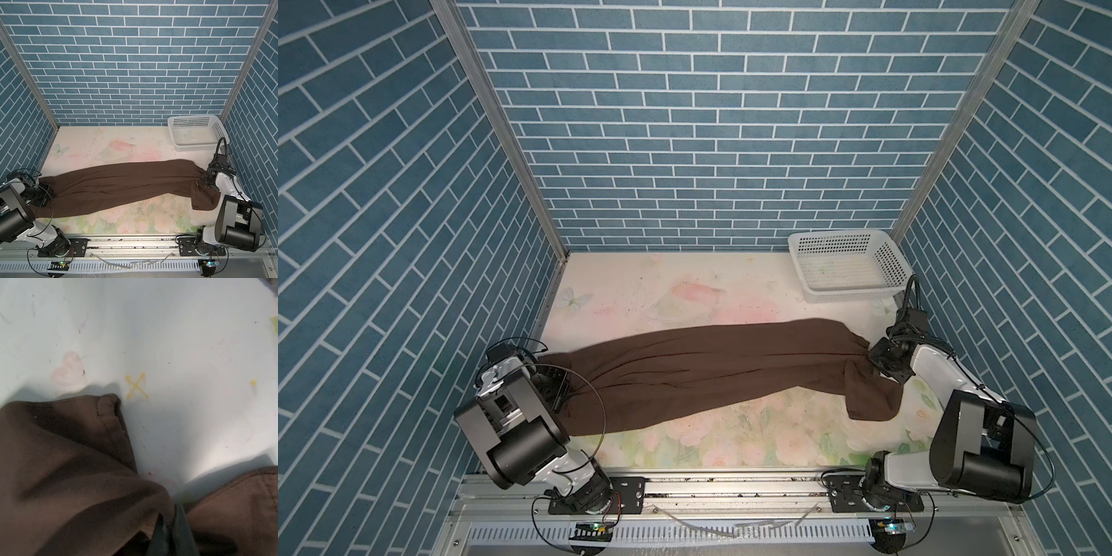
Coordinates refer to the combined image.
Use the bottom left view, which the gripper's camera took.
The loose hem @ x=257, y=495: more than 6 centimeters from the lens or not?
Yes.
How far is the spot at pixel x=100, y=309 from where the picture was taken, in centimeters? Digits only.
14.9
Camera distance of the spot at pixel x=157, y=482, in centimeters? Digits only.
14.1
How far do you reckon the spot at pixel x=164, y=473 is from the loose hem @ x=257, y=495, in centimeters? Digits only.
7.7
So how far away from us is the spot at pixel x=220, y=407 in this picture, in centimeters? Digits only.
11.9
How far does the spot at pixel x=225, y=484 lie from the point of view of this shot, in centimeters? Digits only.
11.7
